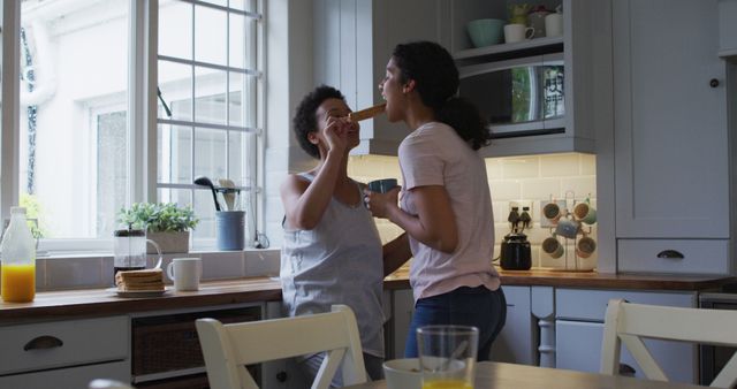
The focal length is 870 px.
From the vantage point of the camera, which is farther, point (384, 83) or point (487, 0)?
point (487, 0)

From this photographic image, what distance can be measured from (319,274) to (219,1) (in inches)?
71.7

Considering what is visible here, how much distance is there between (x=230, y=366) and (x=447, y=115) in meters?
0.98

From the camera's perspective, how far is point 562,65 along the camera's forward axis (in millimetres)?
3783

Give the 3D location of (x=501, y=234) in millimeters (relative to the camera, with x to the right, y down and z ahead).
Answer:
(664, 198, 4359)

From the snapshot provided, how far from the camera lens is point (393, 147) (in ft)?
12.8

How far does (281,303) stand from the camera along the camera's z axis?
295 cm

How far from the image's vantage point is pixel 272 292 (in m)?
2.89

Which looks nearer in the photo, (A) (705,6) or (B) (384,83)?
(B) (384,83)

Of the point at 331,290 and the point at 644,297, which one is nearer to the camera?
the point at 331,290

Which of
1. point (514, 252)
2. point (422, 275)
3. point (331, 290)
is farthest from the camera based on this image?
point (514, 252)

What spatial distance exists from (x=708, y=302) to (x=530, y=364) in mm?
747

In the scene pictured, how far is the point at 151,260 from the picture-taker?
3.25 m

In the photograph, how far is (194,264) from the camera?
9.34 ft

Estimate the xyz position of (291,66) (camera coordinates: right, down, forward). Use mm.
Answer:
(-350, -586, 3990)

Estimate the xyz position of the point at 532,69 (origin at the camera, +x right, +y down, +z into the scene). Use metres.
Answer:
(0.73, -0.55, 3.87)

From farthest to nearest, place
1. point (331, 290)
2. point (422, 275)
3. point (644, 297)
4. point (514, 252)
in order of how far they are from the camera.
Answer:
point (514, 252), point (644, 297), point (331, 290), point (422, 275)

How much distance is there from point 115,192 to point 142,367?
110 centimetres

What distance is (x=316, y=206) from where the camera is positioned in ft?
8.49

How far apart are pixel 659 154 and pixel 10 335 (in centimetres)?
257

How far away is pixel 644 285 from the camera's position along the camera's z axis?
3248mm

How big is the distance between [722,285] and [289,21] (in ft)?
7.11

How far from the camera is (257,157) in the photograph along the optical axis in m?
4.05
